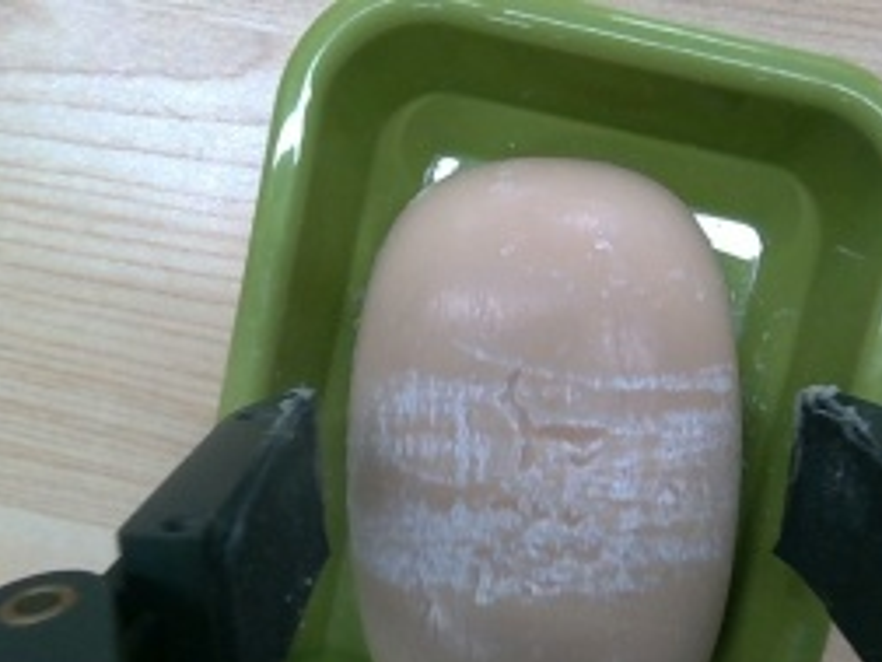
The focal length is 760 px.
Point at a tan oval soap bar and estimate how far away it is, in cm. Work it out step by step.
Position in the image: (547, 408)
Edges: (351, 464), (736, 464)
Size in the image = 736 − 351 = 385 px
True size ≈ 4.6 cm
Distance = focal length × true size ÷ size in the image = 760 × 4.6 ÷ 385 = 9.1 cm
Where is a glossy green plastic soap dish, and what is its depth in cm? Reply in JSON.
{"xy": [435, 85], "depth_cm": 11.8}
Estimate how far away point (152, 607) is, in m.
0.066
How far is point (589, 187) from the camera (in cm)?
9.0
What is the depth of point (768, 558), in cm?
9.9
